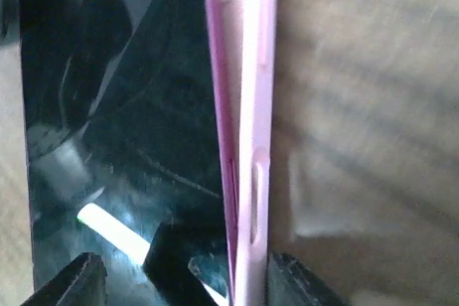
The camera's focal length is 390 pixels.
### How far forward until the jaws are level with the phone seen at <125, 129>? Reply in plain English.
It's 4 cm.

### Which side of the fingers is the phone seen at <125, 129> on, and how far over? Reply in plain English.
About 2 cm to the left.

### How much higher or lower than the tool line is the phone seen at <125, 129>, as seen by the wrist camera? Reply in plain English.
That's 2 cm up, gripper frame.

